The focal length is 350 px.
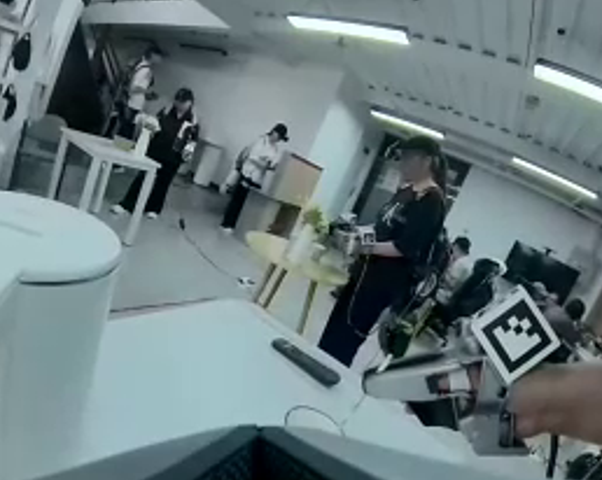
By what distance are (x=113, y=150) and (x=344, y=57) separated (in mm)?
3114

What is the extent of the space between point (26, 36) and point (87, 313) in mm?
3020

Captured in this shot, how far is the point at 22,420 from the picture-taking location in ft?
0.539

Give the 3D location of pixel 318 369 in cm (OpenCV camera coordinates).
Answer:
(3.7, 25.1, 66.1)

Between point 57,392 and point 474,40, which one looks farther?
point 474,40

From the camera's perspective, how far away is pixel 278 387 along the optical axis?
578 millimetres

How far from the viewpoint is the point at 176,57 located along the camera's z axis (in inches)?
204.26

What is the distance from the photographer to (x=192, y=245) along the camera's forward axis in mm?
3429

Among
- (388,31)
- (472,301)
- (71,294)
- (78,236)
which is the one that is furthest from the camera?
(472,301)

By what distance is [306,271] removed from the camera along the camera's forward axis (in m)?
1.697

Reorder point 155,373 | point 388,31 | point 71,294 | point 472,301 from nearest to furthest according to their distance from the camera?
1. point 71,294
2. point 155,373
3. point 388,31
4. point 472,301

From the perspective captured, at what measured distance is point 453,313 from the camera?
3.735m

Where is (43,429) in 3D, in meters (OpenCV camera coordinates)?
(-0.172, 0.130, 0.182)

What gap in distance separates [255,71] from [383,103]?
187.5cm

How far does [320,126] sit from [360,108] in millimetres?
796

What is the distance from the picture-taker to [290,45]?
436.6 cm

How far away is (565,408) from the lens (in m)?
0.301

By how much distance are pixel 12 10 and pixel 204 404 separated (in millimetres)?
3144

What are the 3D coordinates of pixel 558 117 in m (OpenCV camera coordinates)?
(2.748, -1.293, 3.299)

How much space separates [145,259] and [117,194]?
175.0 centimetres

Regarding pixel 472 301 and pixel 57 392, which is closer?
pixel 57 392

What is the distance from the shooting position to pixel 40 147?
9.550ft

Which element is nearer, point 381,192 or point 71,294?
point 71,294
